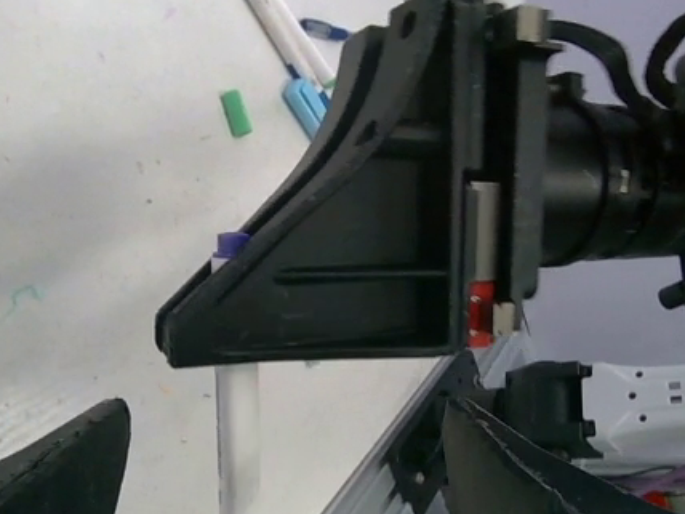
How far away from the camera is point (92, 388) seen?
12.26 inches

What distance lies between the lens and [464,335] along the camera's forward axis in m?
0.180

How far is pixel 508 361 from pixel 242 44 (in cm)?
50.3

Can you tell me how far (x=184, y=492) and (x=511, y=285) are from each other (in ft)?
0.820

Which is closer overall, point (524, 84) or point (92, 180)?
point (524, 84)

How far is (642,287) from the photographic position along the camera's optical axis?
760mm

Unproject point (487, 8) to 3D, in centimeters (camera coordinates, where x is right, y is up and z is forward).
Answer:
(4.1, 7.0, 18.3)

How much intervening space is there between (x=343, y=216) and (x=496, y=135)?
5.0cm

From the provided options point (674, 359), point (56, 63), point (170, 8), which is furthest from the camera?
point (674, 359)

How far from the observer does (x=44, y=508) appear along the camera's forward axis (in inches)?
3.70

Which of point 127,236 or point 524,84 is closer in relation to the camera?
point 524,84

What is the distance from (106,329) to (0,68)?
0.139 metres

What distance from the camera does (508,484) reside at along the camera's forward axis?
99mm

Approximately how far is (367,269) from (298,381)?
0.285 metres

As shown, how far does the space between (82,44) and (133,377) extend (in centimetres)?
18.7

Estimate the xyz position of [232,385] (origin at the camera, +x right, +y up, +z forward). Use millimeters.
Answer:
(-31, -37, 176)

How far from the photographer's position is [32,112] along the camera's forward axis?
1.039 ft

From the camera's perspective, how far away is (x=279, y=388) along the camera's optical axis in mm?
429

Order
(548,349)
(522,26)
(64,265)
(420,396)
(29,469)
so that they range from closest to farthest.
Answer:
(29,469) → (522,26) → (64,265) → (420,396) → (548,349)

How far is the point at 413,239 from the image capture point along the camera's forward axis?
183 mm

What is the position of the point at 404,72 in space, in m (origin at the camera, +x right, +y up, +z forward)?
(0.017, 0.050, 0.174)

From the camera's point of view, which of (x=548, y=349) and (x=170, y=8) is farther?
(x=548, y=349)

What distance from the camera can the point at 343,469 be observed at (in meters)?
0.470
